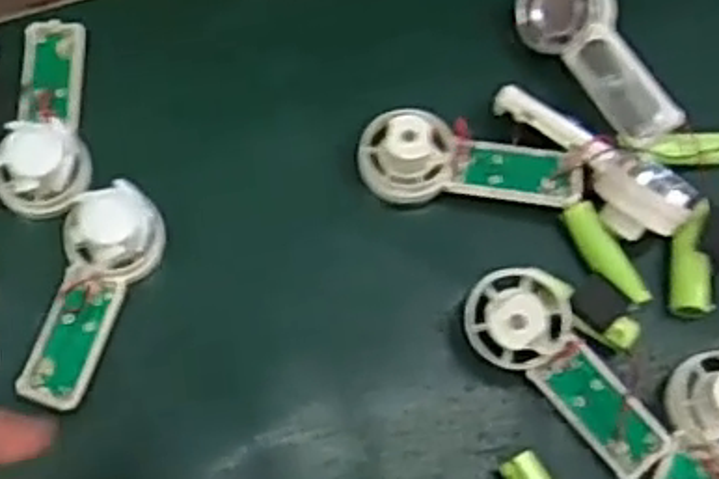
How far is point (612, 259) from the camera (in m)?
0.437
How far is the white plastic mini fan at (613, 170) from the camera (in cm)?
44.2
